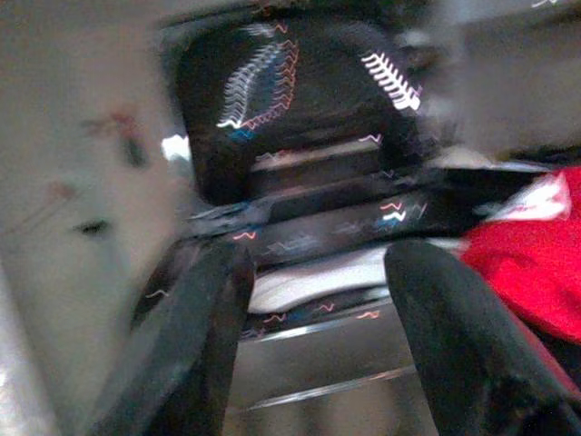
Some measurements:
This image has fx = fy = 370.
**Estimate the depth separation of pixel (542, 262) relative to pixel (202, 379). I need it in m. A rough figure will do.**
0.23 m

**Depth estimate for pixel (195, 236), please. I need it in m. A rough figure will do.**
0.56 m

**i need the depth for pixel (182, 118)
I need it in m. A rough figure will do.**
0.60 m

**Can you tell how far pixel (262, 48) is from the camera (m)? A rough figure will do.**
0.60 m

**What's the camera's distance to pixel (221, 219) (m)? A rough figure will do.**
0.58 m

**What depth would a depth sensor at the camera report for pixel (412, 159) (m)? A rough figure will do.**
0.64 m

